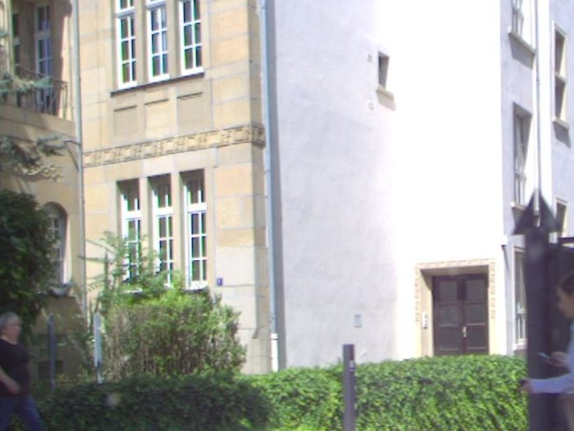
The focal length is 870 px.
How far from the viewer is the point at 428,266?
20853mm

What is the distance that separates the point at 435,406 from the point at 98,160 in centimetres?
890

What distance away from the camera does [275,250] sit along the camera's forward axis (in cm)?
1692

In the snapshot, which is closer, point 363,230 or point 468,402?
point 468,402

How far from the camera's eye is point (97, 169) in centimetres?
1895

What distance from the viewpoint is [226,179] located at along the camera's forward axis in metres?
17.0

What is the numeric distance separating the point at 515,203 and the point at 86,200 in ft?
31.8

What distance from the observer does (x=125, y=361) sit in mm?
15574

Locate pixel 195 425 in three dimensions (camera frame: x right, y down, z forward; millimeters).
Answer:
(-1303, 2868, 12312)

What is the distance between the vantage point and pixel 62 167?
18.8 metres

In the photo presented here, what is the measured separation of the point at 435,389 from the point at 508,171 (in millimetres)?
7678

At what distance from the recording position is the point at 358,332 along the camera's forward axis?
19.4 metres

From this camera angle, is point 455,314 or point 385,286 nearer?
point 385,286

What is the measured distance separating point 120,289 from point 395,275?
7.25 metres

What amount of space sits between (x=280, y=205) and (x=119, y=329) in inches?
153

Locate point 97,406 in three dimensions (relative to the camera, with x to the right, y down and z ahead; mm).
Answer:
(-2552, 2495, 11896)

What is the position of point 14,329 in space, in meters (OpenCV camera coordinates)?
(-2.91, 1.20, 9.66)

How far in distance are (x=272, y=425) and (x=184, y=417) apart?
1333 mm

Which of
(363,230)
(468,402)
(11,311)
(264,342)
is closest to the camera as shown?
(11,311)

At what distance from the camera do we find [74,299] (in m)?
18.6

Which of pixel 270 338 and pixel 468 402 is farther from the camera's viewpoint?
pixel 270 338

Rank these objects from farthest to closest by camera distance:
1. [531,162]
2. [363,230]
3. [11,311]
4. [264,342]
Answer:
[531,162], [363,230], [264,342], [11,311]

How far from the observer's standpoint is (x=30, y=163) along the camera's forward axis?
53.7 feet
